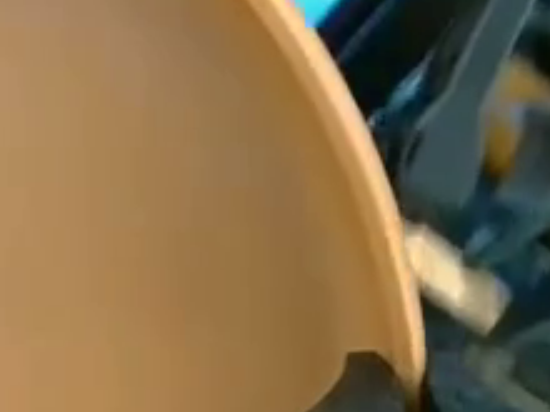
How far does the camera sit from pixel (238, 191)?
approx. 0.113 metres
How far does the camera sit from pixel (168, 305)?
approx. 0.120 metres
How far does the camera sit from pixel (386, 235)?
approx. 0.100 metres
How far does the camera sit from pixel (248, 41)?
approx. 0.104 metres
How far does the camera sit from pixel (411, 403)?
approx. 0.088 metres
How far does the camera sit from pixel (451, 373)?
approx. 0.092 metres
Camera distance of pixel (353, 245)?
approx. 0.107 metres
how far between pixel (168, 305) and pixel (411, 403)
approx. 0.045 metres
